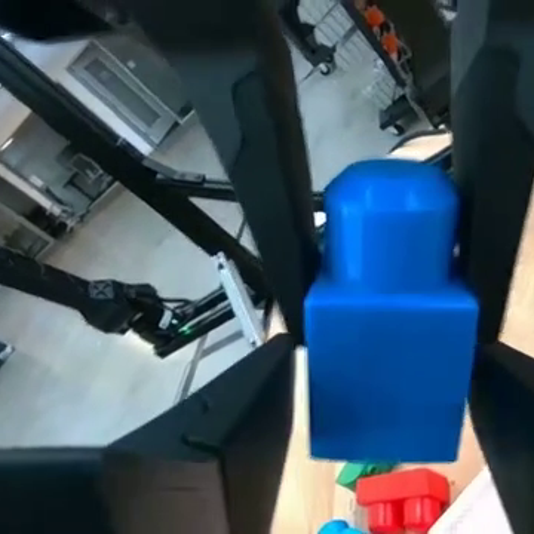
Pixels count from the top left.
which way to nudge the arm for the red block at (404, 496), left or right -> right
Euclidean distance, fingertips → the blue block at (390, 301) in inches? A rough figure will do. Number only. -> 1
Measure how far the red block at (404, 496) sits above or below the gripper's centerline in the wrist view. Answer in inches. A rough figure will do. Number only. Use signs: + is down. -> 8
How far ahead, along the approach direction, is the red block at (404, 496) from the gripper fingers in inches? A rough figure will do. Number only. -> 7
